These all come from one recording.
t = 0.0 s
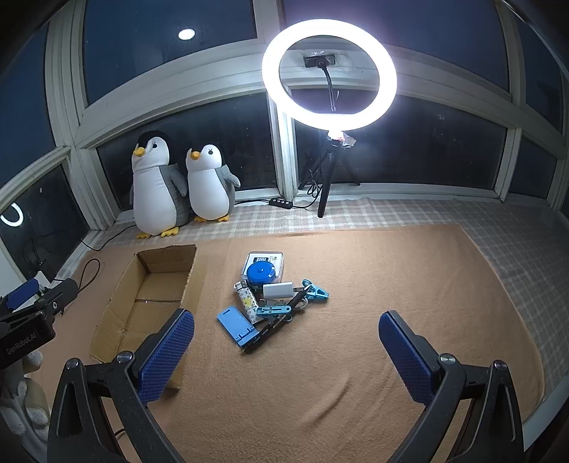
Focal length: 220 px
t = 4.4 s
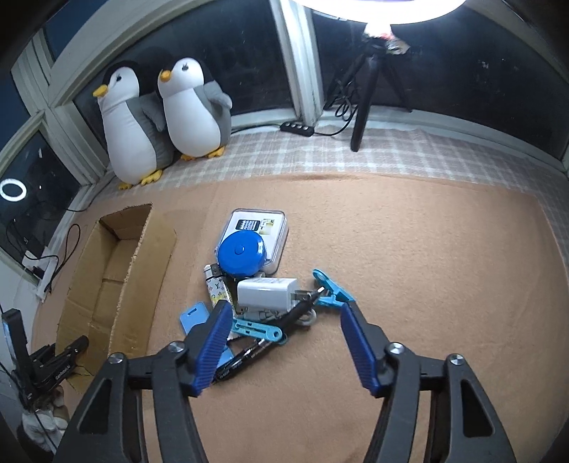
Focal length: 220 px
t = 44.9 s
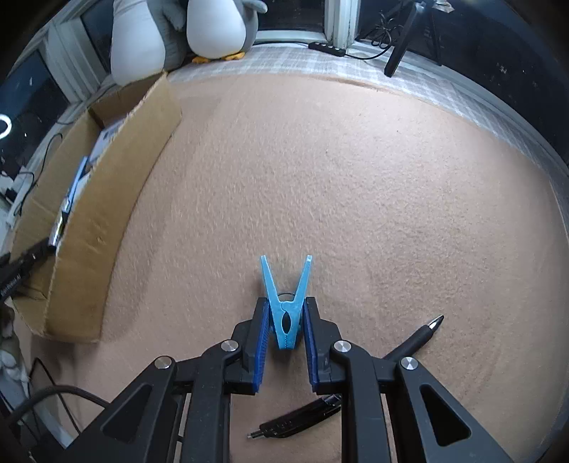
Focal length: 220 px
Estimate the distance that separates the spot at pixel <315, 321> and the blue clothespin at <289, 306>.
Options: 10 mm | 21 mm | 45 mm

21 mm

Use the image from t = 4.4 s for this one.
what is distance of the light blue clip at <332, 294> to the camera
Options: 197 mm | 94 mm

197 mm

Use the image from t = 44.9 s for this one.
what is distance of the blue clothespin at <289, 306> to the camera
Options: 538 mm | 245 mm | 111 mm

111 mm

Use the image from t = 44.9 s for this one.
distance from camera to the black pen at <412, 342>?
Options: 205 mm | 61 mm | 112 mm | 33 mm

112 mm

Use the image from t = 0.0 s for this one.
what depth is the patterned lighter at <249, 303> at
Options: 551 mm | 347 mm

347 mm

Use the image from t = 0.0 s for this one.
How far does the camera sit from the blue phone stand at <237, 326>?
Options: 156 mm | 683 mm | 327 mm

327 mm

